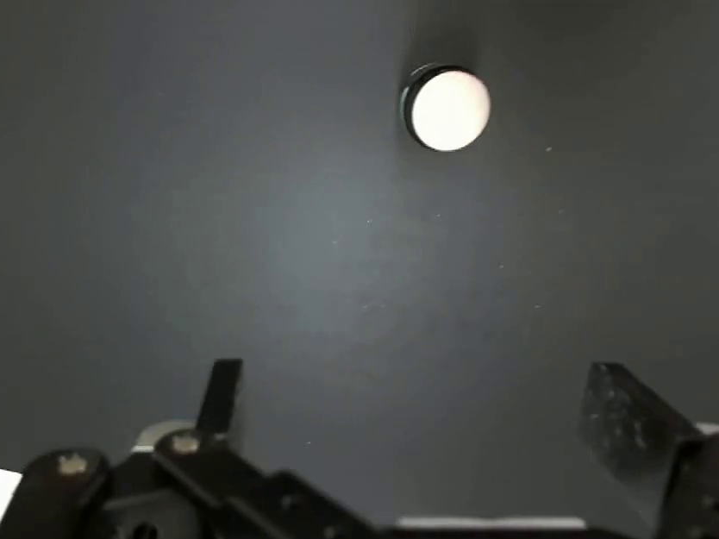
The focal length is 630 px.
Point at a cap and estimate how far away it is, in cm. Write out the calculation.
Location: (451, 111)
Edge pixels: (442, 151), (447, 66)
Size in pixels = √((447 - 442)² + (151 - 66)²) = 85 px
Real size ≈ 5.9 cm
Depth = focal length × real size / size in pixels = 630 × 5.9 / 85 = 43.7 cm
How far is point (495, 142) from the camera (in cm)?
57.8
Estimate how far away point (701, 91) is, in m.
0.548
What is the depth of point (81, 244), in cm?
64.8
